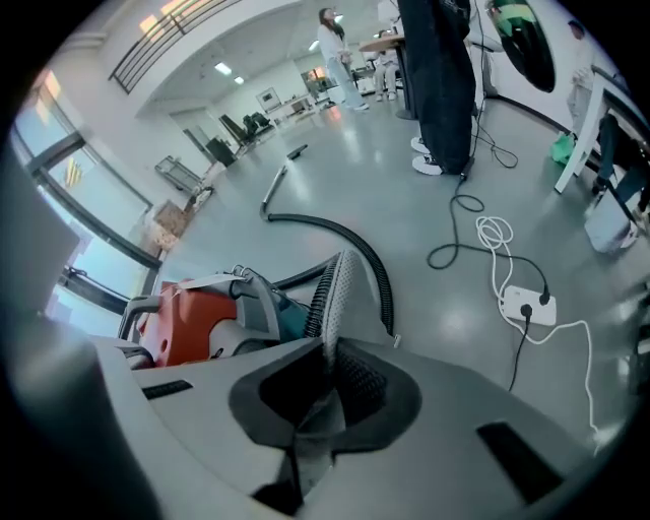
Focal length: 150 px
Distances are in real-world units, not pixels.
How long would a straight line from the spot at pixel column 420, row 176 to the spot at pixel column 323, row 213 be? 53.0 cm
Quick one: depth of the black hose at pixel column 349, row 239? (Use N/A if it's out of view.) 58.5 cm
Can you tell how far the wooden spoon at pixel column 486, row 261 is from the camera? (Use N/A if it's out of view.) N/A
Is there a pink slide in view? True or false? False
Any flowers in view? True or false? False
